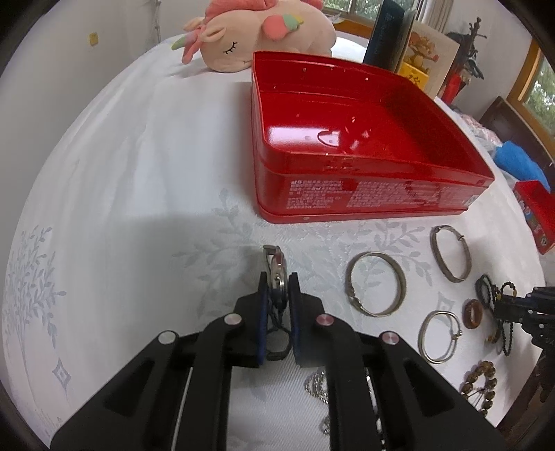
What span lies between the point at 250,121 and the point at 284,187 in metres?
0.143

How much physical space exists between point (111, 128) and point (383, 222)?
0.366 meters

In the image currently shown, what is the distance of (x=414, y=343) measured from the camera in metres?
0.118

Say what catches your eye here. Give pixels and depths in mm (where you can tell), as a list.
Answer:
- plush toy (260, 35)
- silver wristwatch (275, 265): 123 mm
- book (392, 37)

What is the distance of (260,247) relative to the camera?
0.148 meters

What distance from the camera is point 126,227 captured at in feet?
0.480

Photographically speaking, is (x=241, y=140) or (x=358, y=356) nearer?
(x=358, y=356)

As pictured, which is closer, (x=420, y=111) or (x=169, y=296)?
(x=169, y=296)

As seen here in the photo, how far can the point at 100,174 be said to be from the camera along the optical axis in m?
0.173

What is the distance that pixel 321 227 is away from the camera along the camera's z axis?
0.161m

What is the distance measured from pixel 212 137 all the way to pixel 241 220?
10.8 cm

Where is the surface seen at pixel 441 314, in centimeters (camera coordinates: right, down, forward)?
(13.7, 7.2, 13.0)

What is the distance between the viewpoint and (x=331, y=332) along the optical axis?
2.79 inches

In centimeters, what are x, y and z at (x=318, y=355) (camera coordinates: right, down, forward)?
(1.5, 4.6, 6.7)

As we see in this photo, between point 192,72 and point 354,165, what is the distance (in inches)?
15.28

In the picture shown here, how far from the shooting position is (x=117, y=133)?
0.207 m

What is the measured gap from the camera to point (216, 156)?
0.619ft

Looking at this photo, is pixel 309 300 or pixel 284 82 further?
pixel 284 82
